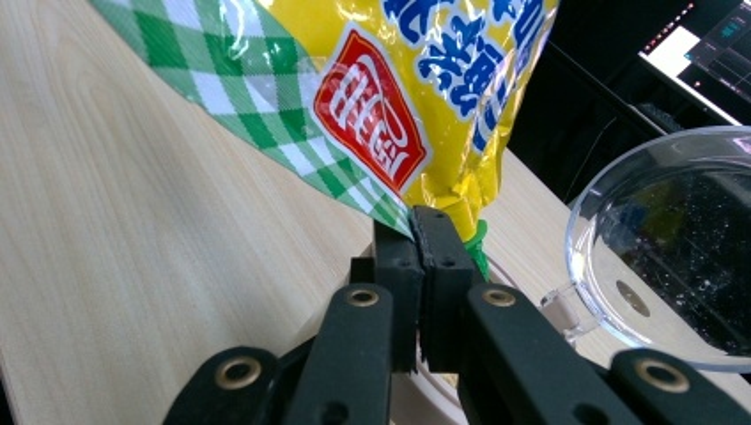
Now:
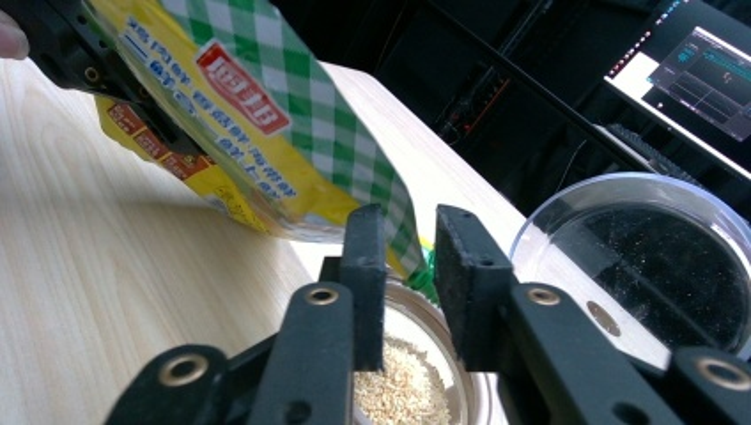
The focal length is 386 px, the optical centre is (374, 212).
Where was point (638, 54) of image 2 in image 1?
[678, 28]
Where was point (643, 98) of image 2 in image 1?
[679, 76]
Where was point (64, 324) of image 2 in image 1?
[109, 275]
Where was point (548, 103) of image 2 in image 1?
[578, 78]
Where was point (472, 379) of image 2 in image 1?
hidden
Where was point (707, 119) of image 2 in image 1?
[747, 100]
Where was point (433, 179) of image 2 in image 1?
hidden
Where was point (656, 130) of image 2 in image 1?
[690, 110]
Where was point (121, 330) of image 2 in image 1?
[164, 283]
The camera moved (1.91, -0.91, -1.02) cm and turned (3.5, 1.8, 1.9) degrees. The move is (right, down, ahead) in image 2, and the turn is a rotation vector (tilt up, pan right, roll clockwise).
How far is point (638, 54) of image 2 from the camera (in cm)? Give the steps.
Match in image 1: (678, 28)
Lens distortion: small
Without the rotation = (678, 28) rotated by (-3.5, -1.8, -1.9) degrees = (646, 51)
Disparity in x = 646 - 638 = 8 px, too small to triangulate
Depth by eye ≈ 151.7 cm
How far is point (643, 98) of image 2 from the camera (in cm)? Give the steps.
Match in image 1: (679, 76)
Lens distortion: small
Without the rotation = (679, 76) rotated by (-3.5, -1.8, -1.9) degrees = (650, 95)
Disparity in x = 650 - 643 = 7 px, too small to triangulate
Depth by eye ≈ 152.4 cm
